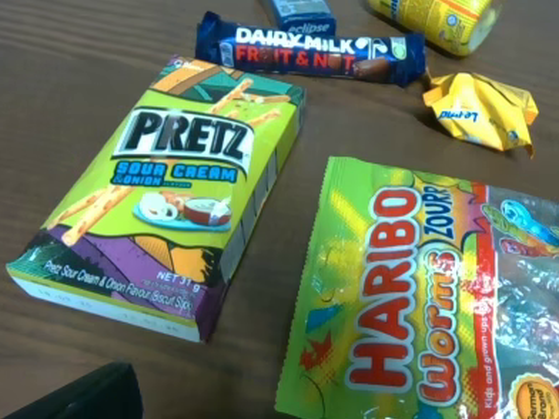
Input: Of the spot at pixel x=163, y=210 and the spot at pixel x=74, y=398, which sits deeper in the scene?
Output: The spot at pixel x=163, y=210
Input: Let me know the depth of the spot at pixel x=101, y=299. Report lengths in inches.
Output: Approx. 7.6 in
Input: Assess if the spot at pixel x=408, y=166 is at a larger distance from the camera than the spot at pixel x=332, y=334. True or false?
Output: True
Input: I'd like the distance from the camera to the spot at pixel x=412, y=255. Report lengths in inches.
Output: Approx. 8.3 in
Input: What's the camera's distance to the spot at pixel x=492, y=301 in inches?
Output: Approx. 7.6 in
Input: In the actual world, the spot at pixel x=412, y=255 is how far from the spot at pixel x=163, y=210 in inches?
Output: Approx. 4.5 in
